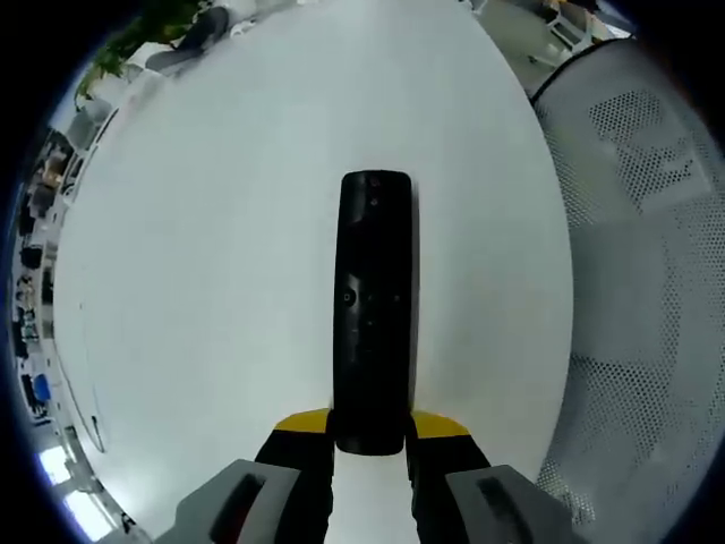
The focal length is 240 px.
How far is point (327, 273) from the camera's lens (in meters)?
0.124

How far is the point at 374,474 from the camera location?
4.61 inches

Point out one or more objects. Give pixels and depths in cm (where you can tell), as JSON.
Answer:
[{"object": "chair", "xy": [647, 260]}, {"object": "remote control", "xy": [375, 311], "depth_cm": 10.7}]

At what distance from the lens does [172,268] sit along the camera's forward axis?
131mm

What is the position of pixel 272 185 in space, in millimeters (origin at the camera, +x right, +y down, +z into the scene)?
(-64, -67, 129)

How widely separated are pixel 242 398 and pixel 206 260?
9.3 centimetres

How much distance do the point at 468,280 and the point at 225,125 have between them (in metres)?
0.223

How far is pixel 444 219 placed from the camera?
0.401ft

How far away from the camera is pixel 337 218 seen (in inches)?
4.94

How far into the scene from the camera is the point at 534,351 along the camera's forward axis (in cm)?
11.5

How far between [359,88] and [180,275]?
190mm

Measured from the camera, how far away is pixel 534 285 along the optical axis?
4.63 inches

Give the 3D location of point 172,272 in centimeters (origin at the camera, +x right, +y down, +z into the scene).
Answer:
(-15.2, -1.5, 13.1)

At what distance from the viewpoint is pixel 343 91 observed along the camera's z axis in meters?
0.131

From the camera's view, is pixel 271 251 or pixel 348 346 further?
pixel 271 251

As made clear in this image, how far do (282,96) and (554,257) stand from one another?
9.12 inches

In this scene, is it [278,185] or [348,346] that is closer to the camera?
[348,346]
